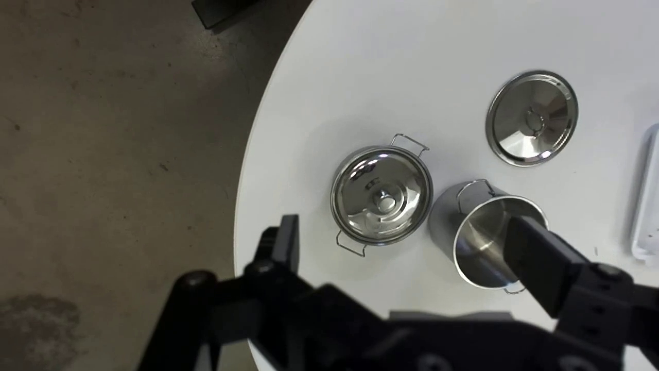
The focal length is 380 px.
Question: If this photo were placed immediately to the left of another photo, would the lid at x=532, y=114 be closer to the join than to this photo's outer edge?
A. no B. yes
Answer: B

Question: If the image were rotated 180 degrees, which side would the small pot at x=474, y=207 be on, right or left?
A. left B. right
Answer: A

